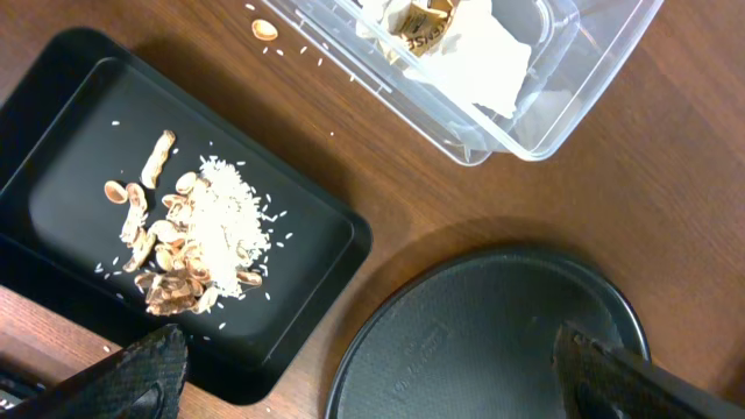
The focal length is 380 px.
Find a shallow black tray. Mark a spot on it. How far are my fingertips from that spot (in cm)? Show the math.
Where the fingertips would meet: at (369, 344), depth ~ 9.5 cm
Shallow black tray: at (89, 87), depth ~ 29.4 cm
Ahead = object depth - fingertip depth = 29.4 - 9.5 = 19.9 cm
Right of the fingertips ~ -22.3 cm
Down from the fingertips ~ -13.0 cm
Total distance = sqrt(ahead**2 + right**2 + down**2) = sqrt(19.9**2 + (-22.3)**2 + (-13.0)**2) = 32.6 cm
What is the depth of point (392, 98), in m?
0.341
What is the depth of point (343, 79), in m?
0.334
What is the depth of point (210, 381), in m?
0.313
